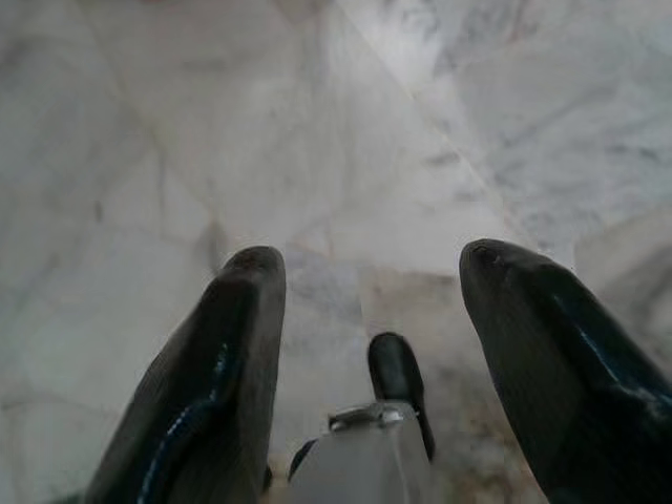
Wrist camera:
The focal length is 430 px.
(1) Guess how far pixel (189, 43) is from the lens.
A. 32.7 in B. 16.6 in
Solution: A. 32.7 in
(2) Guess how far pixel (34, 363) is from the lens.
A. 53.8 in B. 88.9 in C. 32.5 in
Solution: C. 32.5 in
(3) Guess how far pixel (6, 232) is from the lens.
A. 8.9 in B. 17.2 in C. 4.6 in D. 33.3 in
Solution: D. 33.3 in
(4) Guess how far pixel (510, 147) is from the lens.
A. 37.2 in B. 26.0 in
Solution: B. 26.0 in
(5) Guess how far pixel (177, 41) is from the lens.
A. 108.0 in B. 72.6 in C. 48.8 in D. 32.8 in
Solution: D. 32.8 in
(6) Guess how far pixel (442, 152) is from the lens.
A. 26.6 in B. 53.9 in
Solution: A. 26.6 in
